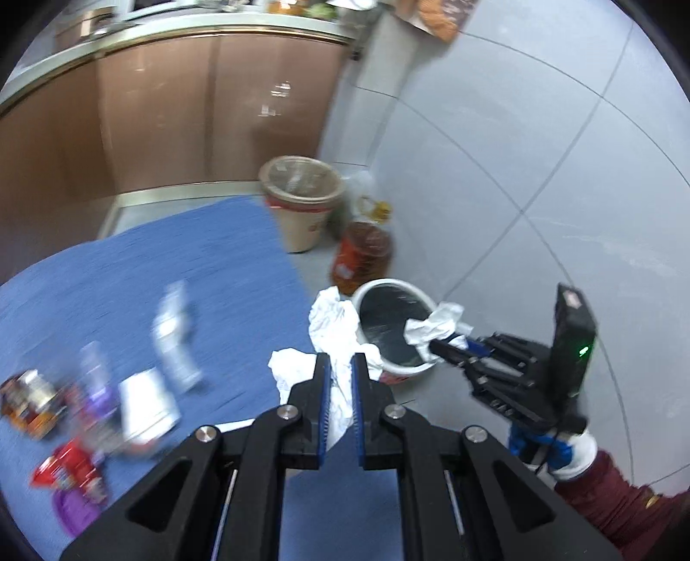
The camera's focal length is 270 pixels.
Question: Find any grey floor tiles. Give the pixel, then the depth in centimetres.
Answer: (539,143), 28.0 centimetres

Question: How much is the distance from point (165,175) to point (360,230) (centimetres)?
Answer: 88.3

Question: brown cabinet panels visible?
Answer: Yes

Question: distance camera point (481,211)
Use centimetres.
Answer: 42.7

